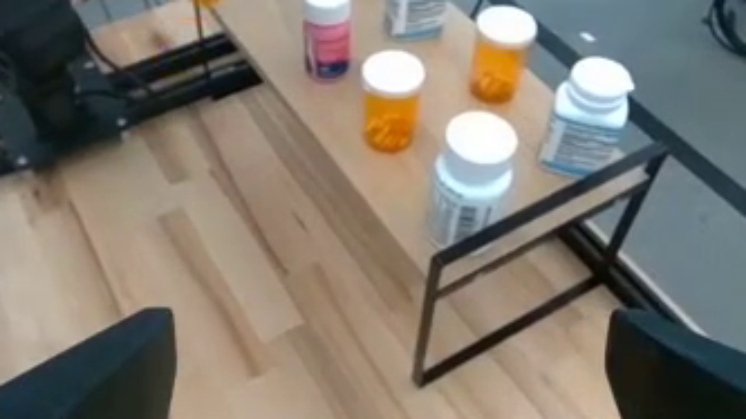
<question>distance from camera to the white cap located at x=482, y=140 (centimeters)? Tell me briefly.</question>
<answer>It's roughly 44.3 cm from the lens.</answer>
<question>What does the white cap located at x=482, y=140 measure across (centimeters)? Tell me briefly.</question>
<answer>Maybe 4.2 cm.</answer>
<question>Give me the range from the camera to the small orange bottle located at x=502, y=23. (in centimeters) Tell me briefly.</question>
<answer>About 56.2 cm from the camera.</answer>
